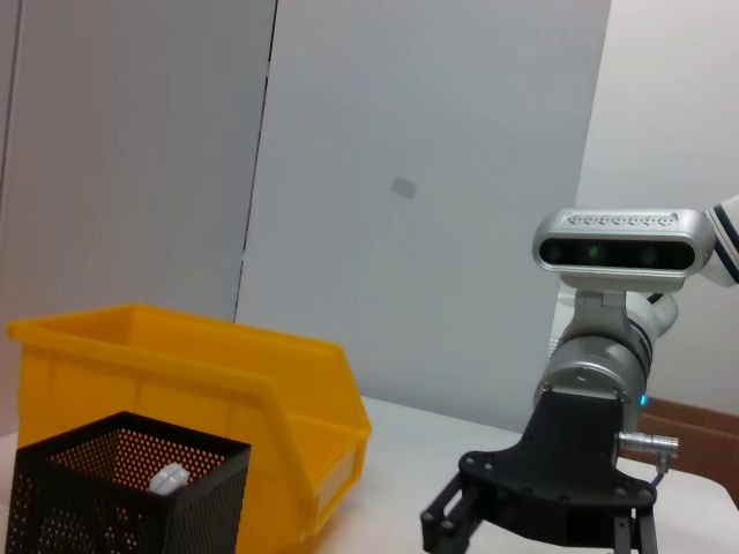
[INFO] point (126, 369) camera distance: 438 mm
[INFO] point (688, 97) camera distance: 2571 mm
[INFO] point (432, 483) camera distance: 621 mm
